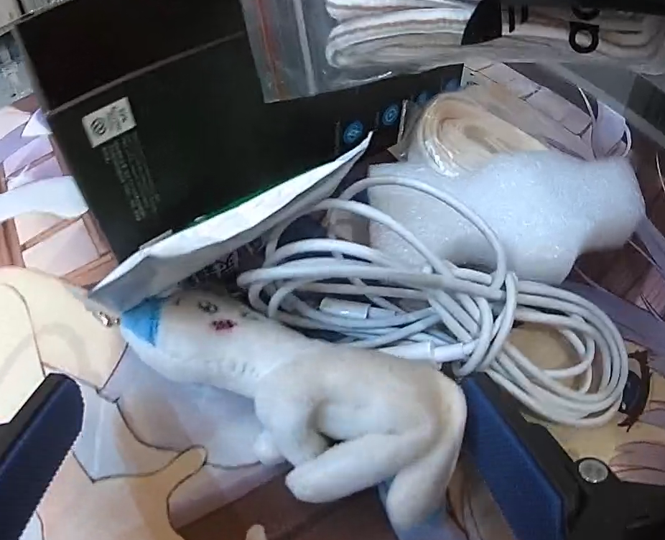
(1) Point to the white plush toy.
Solution: (308, 389)
(2) depth of the flat white pouch @ (243, 231)
Solution: 95 millimetres
